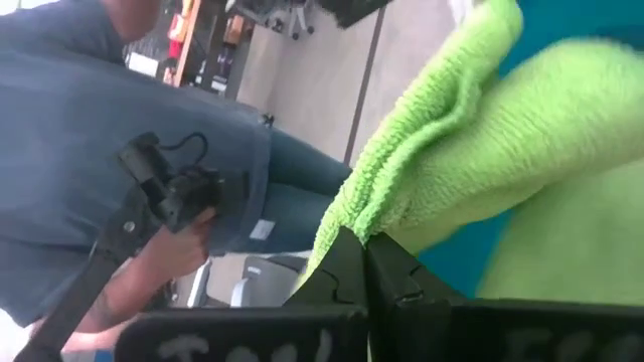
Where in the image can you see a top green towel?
(473,112)

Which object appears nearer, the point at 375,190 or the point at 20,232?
the point at 375,190

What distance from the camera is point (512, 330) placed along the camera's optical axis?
3.5 cm

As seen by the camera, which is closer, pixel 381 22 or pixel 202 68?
pixel 381 22

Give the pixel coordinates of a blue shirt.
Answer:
(132,132)

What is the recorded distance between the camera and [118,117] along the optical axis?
0.455m

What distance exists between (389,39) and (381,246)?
5.264 feet

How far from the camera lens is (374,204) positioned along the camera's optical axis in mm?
99

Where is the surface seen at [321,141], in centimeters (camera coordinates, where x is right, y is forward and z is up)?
(-0.3, 179.5, 22.6)

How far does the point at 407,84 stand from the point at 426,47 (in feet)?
0.527

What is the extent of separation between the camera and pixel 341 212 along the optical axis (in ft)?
0.347

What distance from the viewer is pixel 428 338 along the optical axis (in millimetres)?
51

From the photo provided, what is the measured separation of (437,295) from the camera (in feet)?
0.205

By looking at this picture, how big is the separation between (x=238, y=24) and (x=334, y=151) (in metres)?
1.419

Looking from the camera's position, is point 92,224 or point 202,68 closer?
point 92,224

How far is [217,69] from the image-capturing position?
2.487 meters

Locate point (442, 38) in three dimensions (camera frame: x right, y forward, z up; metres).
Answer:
(0.466, 1.261, 0.558)

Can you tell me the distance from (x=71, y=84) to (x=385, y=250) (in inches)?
20.34

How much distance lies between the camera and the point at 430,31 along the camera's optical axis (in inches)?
51.86
